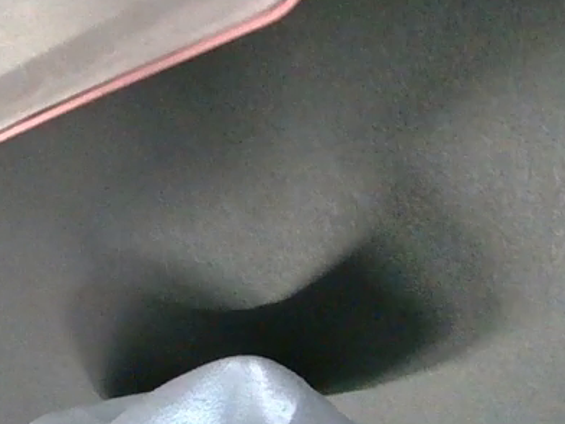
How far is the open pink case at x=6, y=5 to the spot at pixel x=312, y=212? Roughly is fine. Around 8cm.
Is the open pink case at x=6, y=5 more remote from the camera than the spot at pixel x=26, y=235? No.
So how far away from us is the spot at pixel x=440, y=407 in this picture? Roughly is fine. Around 17cm.
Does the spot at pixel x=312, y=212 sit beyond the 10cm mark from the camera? Yes.
